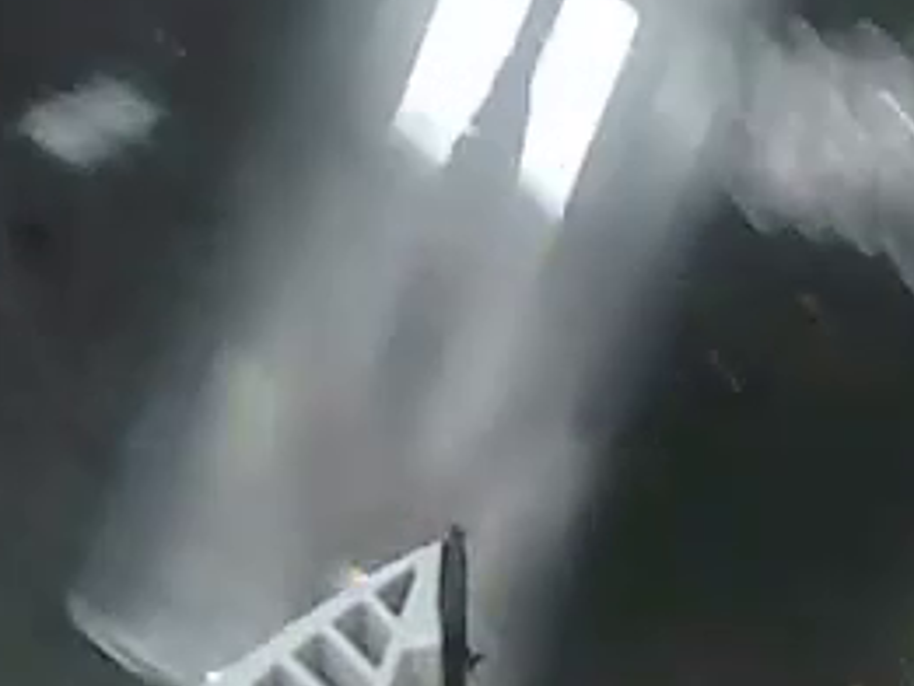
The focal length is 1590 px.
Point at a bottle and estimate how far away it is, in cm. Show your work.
Position in the image: (478, 190)
Endpoints: (292, 75), (691, 226)
Span in pixels = √((691 − 292)² + (226 − 75)²) = 427 px
Actual span ≈ 4.7 cm
Depth = focal length × actual span / span in pixels = 1590 × 4.7 / 427 = 17.5 cm
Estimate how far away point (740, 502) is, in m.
0.180
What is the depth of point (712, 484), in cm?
18.0
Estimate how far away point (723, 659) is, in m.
0.180
